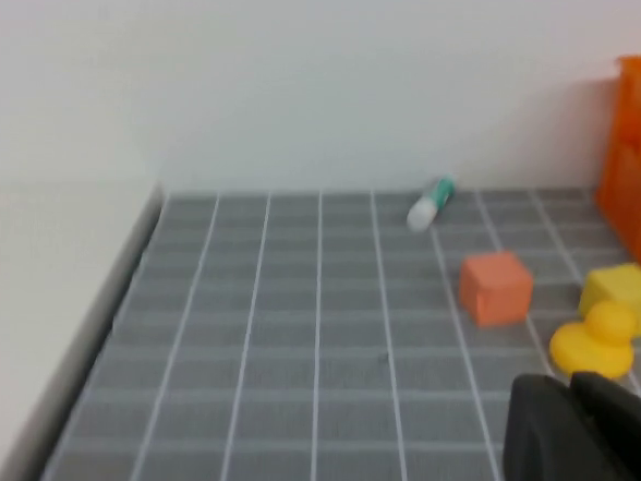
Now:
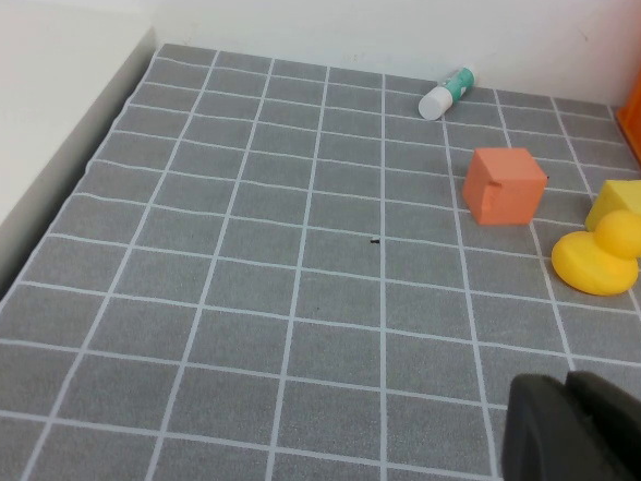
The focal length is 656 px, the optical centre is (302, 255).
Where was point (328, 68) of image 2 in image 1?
[320, 192]
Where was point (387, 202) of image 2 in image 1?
[390, 315]
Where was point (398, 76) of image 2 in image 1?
[385, 190]
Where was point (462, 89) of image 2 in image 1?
[445, 197]
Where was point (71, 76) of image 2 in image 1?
[91, 242]
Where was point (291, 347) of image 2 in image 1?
[319, 477]
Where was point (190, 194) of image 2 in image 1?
[209, 337]
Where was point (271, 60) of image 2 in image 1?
[268, 193]
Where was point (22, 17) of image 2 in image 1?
[41, 192]
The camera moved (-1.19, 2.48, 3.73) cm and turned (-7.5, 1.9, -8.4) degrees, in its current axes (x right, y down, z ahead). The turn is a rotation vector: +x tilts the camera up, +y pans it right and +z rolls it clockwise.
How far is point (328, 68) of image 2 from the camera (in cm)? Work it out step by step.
In image 1: (320, 192)
Lens distortion: small
With the camera's turn undone = (320, 192) rotated by (7.5, -1.9, 8.4) degrees = (314, 106)
Shift in y = 106 − 68 = 38 px
Pixels from centre = 106 − 255 = -149 px
Depth = (focal length × move down − pixels from centre × move ahead) / shift = (656 × 2.48 − (-149) × 3.73) / 38 = (1626.88 − (-555.77)) / 38 = 2182.65 / 38 = 57.4 cm
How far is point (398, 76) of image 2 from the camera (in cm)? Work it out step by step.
In image 1: (385, 190)
Lens distortion: small
With the camera's turn undone = (385, 190) rotated by (7.5, -1.9, 8.4) degrees = (380, 114)
Shift in y = 114 − 76 = 38 px
Pixels from centre = 114 − 255 = -141 px
Depth = (focal length × move down − pixels from centre × move ahead) / shift = (656 × 2.48 − (-141) × 3.73) / 38 = (1626.88 − (-525.93)) / 38 = 2152.81 / 38 = 56.7 cm
